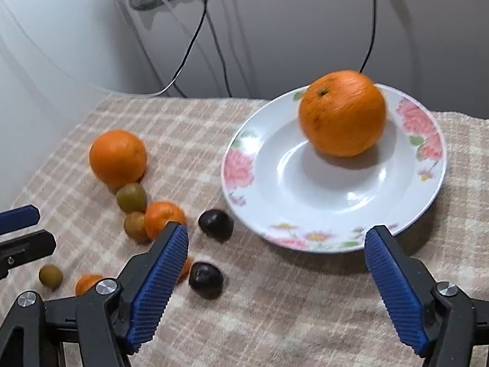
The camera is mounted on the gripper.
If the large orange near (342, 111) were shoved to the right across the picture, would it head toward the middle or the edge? The edge
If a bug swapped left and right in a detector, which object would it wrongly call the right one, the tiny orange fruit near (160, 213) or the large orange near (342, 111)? The tiny orange fruit
